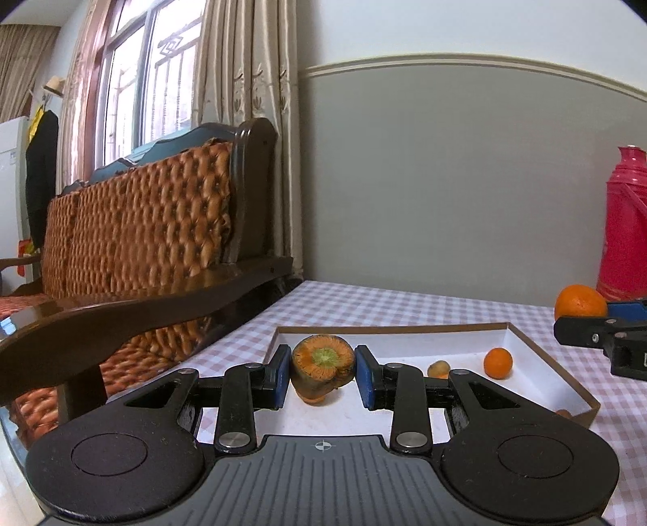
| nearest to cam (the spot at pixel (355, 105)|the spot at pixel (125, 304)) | spot at pixel (125, 304) |
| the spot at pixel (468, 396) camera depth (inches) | 3.0 |
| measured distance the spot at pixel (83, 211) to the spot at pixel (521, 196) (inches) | 57.7 |
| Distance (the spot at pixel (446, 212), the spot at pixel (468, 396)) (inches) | 23.9 |
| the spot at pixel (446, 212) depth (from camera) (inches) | 24.0 |
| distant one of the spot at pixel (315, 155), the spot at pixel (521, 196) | spot at pixel (315, 155) |
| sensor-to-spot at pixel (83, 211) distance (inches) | 36.4 |
